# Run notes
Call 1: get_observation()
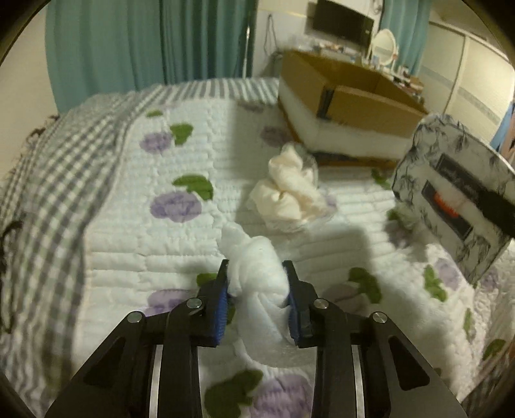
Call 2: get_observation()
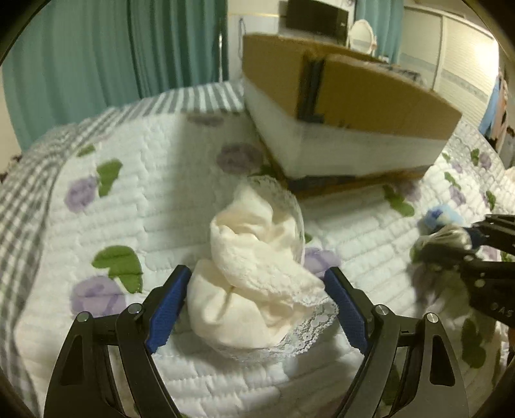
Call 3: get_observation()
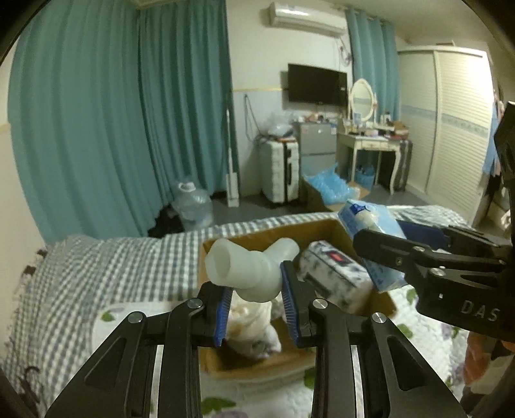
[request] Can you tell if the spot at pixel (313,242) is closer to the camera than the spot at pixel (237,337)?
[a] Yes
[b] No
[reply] [b]
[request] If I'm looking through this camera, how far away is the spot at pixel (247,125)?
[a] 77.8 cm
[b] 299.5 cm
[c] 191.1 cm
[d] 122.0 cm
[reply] [c]
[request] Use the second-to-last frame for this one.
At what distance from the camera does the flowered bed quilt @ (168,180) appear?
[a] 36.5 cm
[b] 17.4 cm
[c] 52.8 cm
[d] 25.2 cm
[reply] [b]
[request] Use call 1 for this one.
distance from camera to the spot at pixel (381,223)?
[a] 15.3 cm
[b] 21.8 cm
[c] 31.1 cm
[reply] [b]
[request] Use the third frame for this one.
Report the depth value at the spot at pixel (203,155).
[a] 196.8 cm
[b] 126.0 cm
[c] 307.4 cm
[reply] [a]
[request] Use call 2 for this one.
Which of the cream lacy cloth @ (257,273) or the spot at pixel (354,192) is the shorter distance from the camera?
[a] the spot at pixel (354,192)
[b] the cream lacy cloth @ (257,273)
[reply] [b]
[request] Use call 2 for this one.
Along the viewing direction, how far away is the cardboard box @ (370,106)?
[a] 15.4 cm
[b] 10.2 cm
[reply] [b]
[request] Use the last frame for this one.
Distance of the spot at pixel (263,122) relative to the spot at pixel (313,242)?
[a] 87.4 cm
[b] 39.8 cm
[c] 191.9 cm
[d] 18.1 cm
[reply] [c]
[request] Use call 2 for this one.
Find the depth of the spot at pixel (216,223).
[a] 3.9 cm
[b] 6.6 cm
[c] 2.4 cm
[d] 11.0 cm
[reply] [d]
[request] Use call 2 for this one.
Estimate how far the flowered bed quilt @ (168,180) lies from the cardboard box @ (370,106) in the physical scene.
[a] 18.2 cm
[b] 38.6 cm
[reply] [a]
